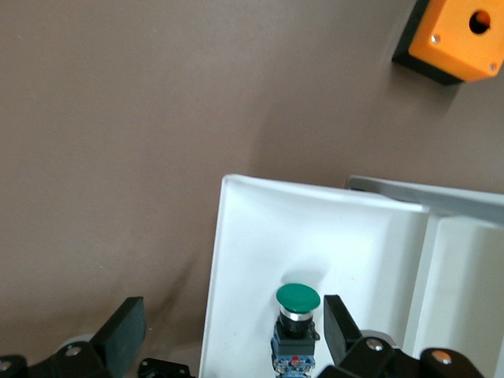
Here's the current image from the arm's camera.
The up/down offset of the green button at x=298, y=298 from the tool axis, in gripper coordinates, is 4 centimetres down.
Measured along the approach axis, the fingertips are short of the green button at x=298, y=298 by 9 centimetres.
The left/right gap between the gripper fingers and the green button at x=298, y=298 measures 5 centimetres right.
